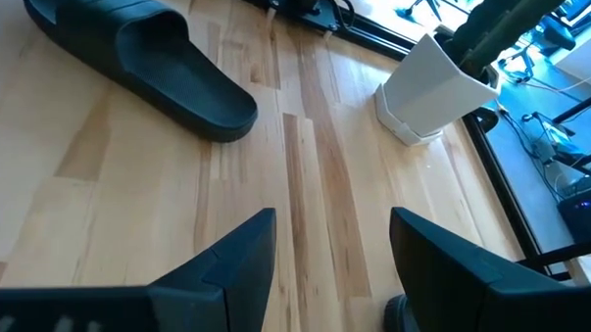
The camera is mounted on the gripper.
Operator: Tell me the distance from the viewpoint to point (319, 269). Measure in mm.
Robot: That's 323 mm.
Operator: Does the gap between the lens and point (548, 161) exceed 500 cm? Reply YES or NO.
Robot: NO
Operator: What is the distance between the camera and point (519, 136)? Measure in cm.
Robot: About 280.0 cm from the camera.
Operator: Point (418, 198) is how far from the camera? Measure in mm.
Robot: It's 452 mm away.
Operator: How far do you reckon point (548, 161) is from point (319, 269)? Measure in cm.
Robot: Roughly 318.2 cm.
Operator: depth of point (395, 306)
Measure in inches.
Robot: It's roughly 12.6 in from the lens.
